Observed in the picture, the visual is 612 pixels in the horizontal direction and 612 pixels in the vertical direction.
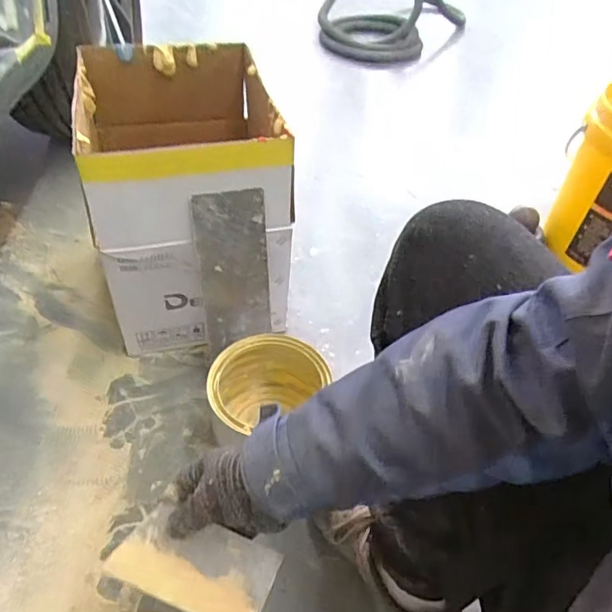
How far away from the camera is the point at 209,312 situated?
755mm

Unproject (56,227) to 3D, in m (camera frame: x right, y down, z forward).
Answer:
(-0.515, -0.163, 1.059)

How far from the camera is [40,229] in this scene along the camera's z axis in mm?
1054

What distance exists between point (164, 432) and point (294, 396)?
203 millimetres

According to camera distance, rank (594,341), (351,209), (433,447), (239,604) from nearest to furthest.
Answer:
(594,341) < (433,447) < (239,604) < (351,209)

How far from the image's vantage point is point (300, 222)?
107.6 cm

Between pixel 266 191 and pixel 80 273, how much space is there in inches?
19.08

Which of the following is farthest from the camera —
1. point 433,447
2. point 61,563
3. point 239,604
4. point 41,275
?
point 41,275

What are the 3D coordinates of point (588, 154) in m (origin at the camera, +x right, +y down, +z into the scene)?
(0.474, -0.254, 0.858)

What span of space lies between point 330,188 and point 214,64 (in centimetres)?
38.1

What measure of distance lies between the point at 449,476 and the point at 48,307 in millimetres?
795

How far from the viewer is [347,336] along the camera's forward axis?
892mm

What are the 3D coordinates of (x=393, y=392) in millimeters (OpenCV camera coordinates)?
(63, 62, 367)

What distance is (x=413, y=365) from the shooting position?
36.7 cm

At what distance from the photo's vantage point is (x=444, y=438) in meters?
0.340

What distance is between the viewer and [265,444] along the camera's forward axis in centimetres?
41.4

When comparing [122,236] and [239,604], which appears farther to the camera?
[122,236]

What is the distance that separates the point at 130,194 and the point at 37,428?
0.377 meters

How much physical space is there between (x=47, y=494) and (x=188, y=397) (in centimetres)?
22.8

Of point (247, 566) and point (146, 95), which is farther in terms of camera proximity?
point (146, 95)

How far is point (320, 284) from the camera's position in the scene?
98.1cm

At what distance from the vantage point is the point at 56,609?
0.582 meters
